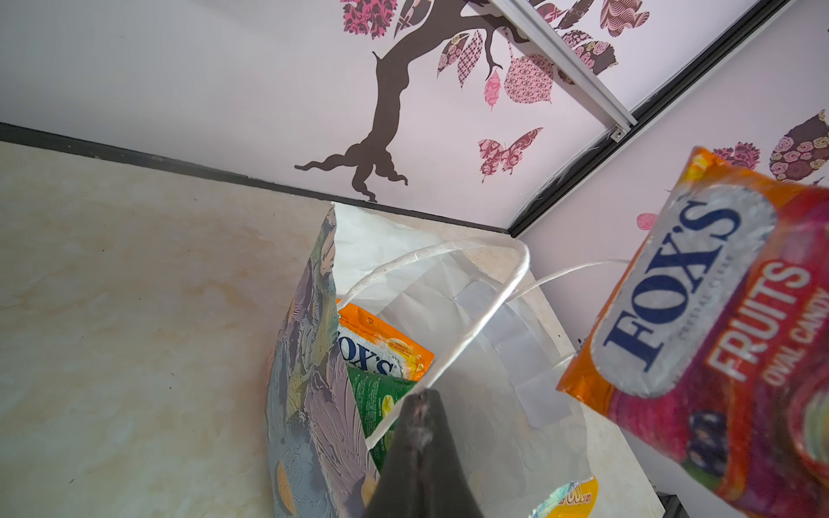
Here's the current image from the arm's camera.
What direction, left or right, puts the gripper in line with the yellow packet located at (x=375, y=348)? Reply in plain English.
Left, as far as I can tell.

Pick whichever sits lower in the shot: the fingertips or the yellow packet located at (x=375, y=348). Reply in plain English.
In the shot, the fingertips appear lower than the yellow packet located at (x=375, y=348).

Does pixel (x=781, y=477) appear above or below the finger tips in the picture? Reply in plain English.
In the picture, pixel (x=781, y=477) is below the finger tips.

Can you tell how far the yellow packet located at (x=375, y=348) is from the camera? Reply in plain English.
28 cm or so.

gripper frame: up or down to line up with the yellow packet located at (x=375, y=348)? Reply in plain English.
The gripper should go down.

